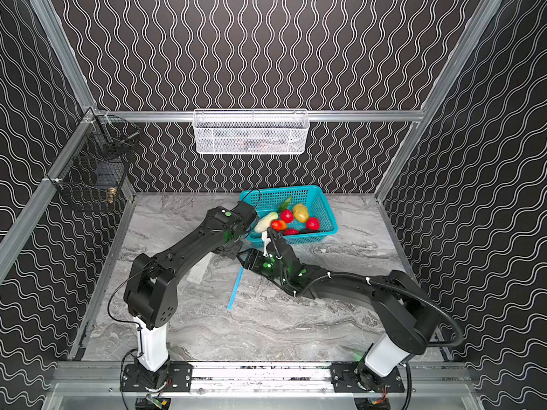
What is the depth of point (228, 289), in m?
0.937
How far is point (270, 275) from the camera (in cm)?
75.5
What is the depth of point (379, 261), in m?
1.011
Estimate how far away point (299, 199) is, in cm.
114.6
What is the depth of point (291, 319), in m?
0.868
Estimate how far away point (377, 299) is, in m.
0.477
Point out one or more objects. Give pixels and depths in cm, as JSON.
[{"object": "dark red apple toy", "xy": [287, 216], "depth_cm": 107.9}, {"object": "yellow potato toy", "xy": [300, 212], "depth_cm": 110.3}, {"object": "green leafy vegetable toy", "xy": [284, 206], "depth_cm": 111.6}]
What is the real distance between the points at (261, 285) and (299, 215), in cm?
34.4
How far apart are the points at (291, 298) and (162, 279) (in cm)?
54.3
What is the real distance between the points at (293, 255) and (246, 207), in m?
0.180
